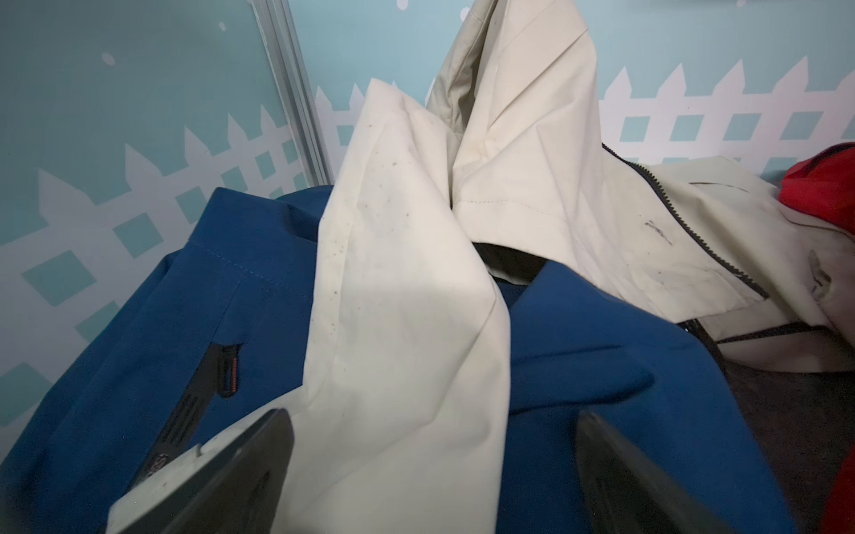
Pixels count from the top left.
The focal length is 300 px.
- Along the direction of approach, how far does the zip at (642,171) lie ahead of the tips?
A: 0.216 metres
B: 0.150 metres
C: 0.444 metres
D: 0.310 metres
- A: 0.216 metres
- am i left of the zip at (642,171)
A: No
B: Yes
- B: Yes
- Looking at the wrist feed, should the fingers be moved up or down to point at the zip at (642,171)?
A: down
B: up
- B: up
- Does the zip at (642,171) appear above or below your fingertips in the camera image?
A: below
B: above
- B: above
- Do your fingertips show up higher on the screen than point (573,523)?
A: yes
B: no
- A: yes
